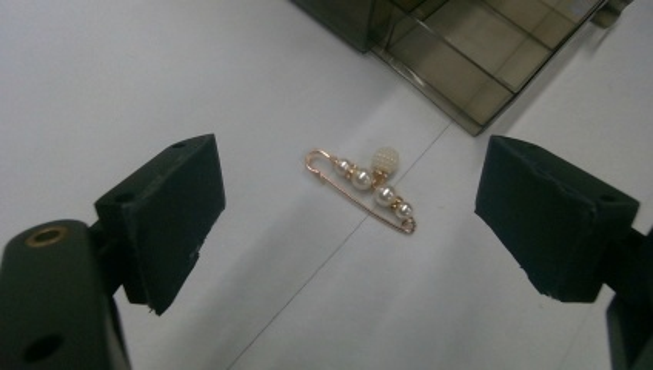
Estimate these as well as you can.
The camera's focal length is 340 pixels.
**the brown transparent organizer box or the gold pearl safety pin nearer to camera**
The gold pearl safety pin

